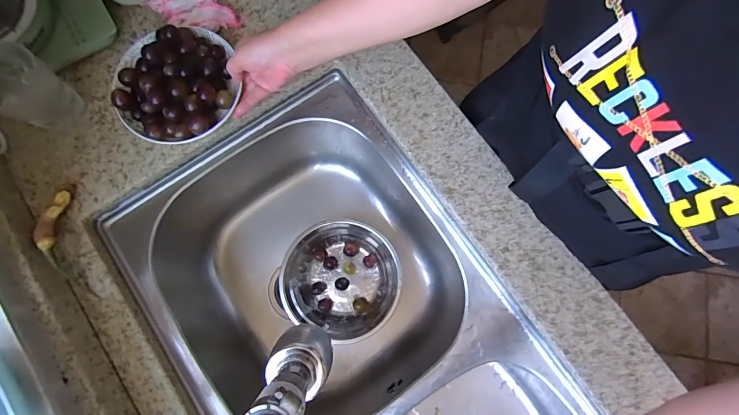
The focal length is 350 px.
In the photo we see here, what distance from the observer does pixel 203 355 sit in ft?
2.030

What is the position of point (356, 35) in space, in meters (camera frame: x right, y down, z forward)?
(-0.015, -0.198, 0.405)

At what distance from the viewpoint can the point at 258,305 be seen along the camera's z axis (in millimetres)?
696

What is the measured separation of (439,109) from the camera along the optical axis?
516mm

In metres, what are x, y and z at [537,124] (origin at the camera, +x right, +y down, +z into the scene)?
(0.178, -0.088, 0.373)

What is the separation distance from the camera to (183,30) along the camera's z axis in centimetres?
48.9

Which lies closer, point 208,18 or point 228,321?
point 208,18

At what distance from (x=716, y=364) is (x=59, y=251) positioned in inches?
75.48

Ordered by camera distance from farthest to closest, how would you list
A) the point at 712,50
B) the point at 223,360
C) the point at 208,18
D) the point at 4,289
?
the point at 223,360 > the point at 208,18 > the point at 4,289 > the point at 712,50

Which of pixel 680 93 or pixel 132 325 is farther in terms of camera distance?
pixel 132 325

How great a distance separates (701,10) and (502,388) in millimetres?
605

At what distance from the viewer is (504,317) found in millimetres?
498

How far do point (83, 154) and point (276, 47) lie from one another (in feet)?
1.077

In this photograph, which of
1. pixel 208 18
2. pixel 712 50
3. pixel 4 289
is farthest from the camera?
pixel 208 18

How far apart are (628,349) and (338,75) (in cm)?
55.3

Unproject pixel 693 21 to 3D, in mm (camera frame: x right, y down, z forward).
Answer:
(159, -91, 172)

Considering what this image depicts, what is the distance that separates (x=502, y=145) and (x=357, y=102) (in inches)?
9.28

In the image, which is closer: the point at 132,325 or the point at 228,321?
the point at 132,325

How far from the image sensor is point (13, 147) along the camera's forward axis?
19.93 inches

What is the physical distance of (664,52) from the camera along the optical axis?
188mm

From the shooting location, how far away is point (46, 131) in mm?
499

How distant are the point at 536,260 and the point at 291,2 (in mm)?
528

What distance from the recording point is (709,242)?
8.11 inches
